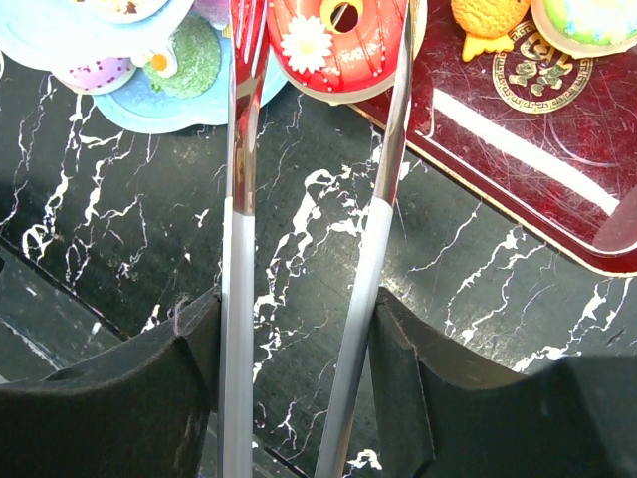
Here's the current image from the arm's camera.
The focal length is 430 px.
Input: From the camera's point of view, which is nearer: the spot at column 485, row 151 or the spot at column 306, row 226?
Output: spot at column 485, row 151
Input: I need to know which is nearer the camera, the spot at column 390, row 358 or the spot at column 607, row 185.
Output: spot at column 390, row 358
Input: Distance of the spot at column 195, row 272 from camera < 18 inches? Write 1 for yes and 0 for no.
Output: 1
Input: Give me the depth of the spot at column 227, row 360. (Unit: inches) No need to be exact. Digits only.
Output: 5
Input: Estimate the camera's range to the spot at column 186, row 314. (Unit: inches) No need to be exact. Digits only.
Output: 4
